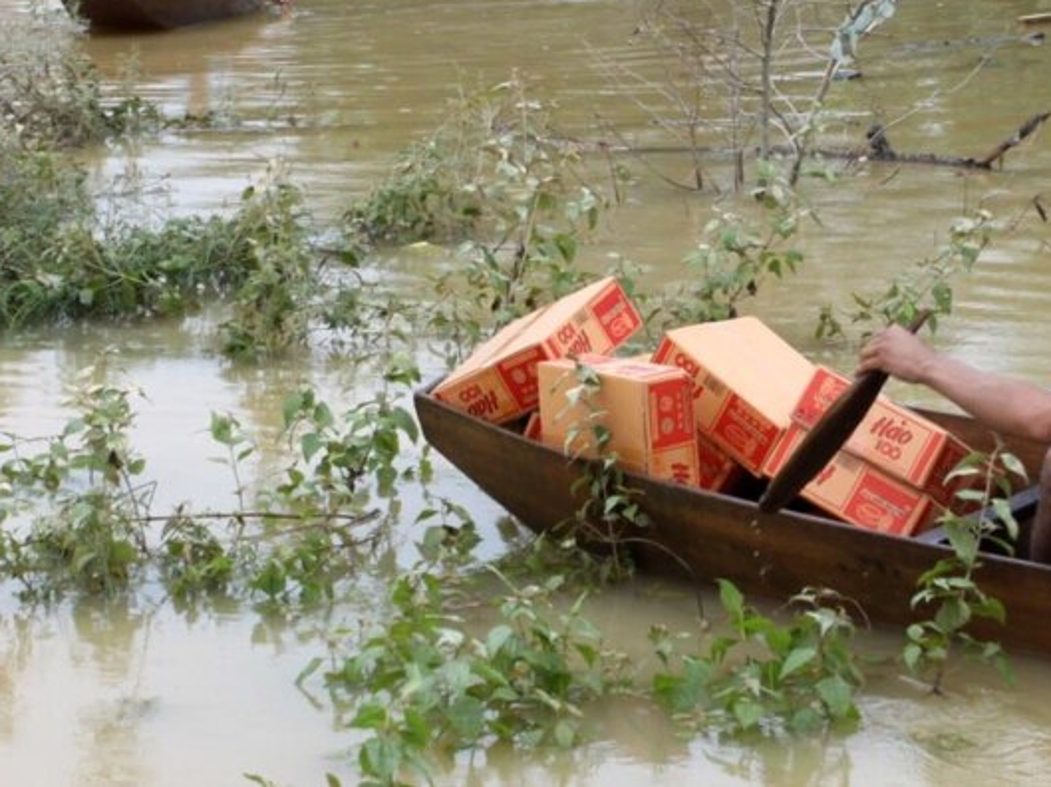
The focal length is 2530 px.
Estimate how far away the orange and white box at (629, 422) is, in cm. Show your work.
Opposite edges: (539, 397), (698, 430)
Real size ~ 38.1 cm
Size in the image = sqrt((698 - 539)**2 + (430 - 397)**2) = 162 px
Distance from the camera = focal length * real size / size in the image = 2530 * 38.1 / 162 = 595.0 cm
